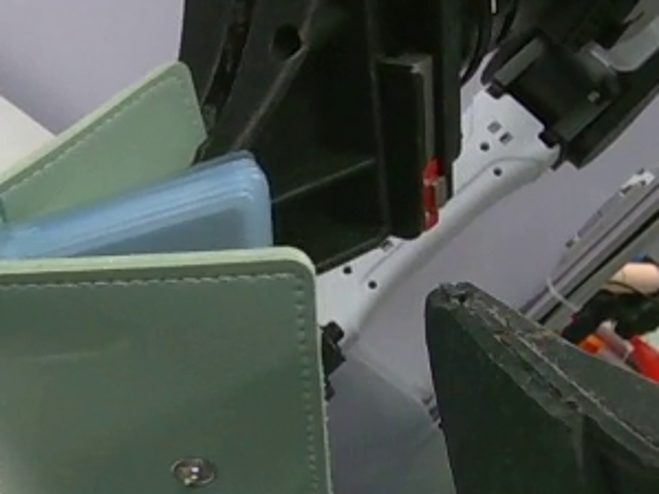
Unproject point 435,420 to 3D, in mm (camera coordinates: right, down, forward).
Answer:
(106, 178, 924)

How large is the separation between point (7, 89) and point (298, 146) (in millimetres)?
704

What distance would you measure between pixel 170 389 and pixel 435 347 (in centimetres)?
4.5

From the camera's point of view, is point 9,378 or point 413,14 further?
point 413,14

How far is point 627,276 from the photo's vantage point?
3.120 feet

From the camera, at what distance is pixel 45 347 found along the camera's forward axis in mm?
140

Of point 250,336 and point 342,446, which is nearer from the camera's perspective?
point 250,336

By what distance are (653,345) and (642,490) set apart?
5.125 feet

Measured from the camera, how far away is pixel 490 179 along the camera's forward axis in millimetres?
574

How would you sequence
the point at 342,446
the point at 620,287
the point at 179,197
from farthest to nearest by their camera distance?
1. the point at 620,287
2. the point at 342,446
3. the point at 179,197

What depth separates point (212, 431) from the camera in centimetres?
14.7

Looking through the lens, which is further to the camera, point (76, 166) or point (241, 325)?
point (76, 166)

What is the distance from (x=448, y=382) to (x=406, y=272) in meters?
0.47

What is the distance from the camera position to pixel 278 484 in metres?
0.15

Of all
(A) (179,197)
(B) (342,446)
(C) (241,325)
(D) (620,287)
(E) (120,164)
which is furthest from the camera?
(D) (620,287)

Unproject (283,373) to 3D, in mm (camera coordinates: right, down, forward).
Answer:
(-8, 20, 139)

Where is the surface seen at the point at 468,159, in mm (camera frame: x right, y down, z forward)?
(89, -57, 575)

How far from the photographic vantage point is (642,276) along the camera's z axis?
0.95 m

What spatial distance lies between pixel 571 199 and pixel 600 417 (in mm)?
795

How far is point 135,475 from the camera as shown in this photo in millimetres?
155

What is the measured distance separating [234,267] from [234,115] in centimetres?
8.5

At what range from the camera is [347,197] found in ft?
0.77

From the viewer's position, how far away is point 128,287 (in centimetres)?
13.2
